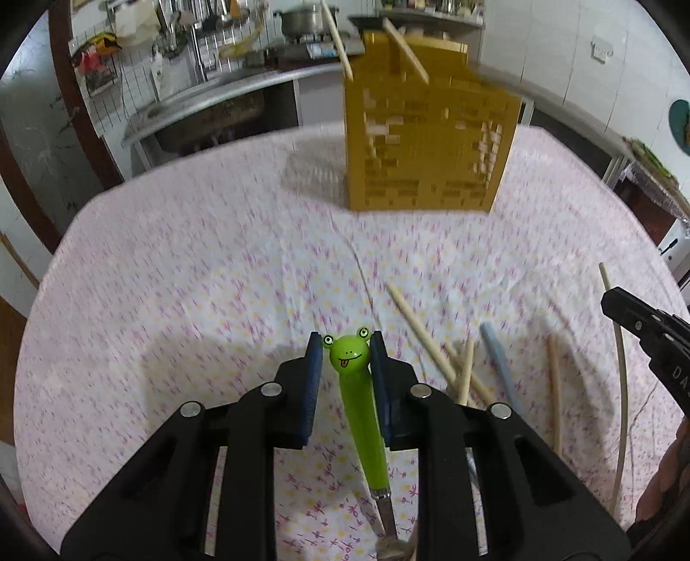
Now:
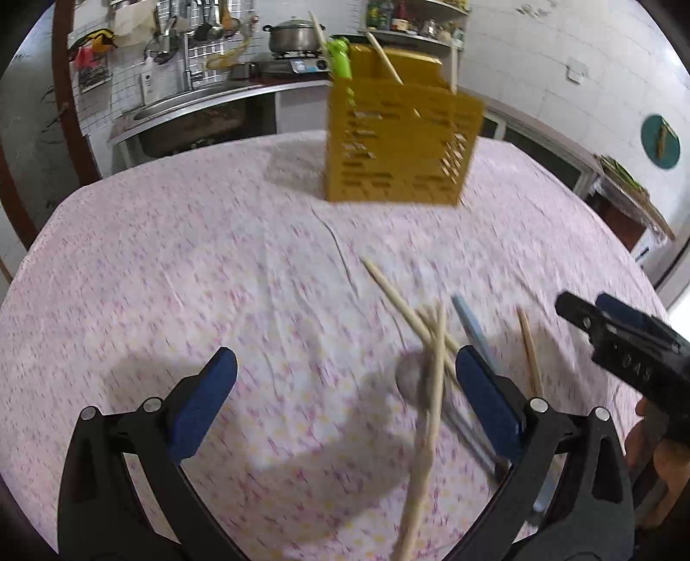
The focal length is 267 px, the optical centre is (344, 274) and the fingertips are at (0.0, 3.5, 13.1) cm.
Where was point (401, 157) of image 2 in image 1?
[429, 162]
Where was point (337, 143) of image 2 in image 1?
[358, 150]
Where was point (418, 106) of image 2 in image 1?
[446, 105]
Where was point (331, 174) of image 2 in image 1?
[353, 182]
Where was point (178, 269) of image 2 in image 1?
[194, 296]
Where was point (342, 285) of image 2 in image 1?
[364, 315]
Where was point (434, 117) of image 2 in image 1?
[464, 116]
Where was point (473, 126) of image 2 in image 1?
[507, 125]
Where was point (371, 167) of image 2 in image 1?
[396, 174]
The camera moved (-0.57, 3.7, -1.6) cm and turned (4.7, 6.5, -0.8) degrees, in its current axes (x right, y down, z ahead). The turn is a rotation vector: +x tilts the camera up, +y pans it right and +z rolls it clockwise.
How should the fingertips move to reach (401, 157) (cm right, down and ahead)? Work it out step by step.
Same point in image 1: (429, 162)
Lens distortion: significant, but it mostly cancels in the depth
Without the rotation = (429, 162) rotated by (-4.7, -6.5, 0.8) degrees = (396, 191)
Disparity in y = 191 - 157 = 34 px
Pixels from centre = 191 - 274 = -83 px
Depth = (focal length * move down - pixels from centre * move ahead) / disparity = (267 * 3.7 - (-83) * (-1.6)) / 34 = (987.9 - 132.8) / 34 = 855.1 / 34 = 25.2 cm
Right of the camera ≈ 5.8 cm
Down from the camera ≈ -12.0 cm
Offset = (right, down, depth) - fingertips = (5.8, -12.0, 25.2) - (0.0, 3.5, 13.1) = (5.8, -15.5, 12.1) cm
If I closed now, would that point be between the fingertips? no
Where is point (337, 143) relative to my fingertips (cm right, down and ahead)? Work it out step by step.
Same point in image 1: (358, 150)
Lens distortion: too large to triangulate
Depth ≈ 22.7 cm
Right of the camera ≈ -0.7 cm
Down from the camera ≈ -12.2 cm
Offset = (right, down, depth) - fingertips = (-0.7, -12.2, 22.7) - (0.0, 3.5, 13.1) = (-0.7, -15.7, 9.6) cm
If I closed now, would that point be between the fingertips? no
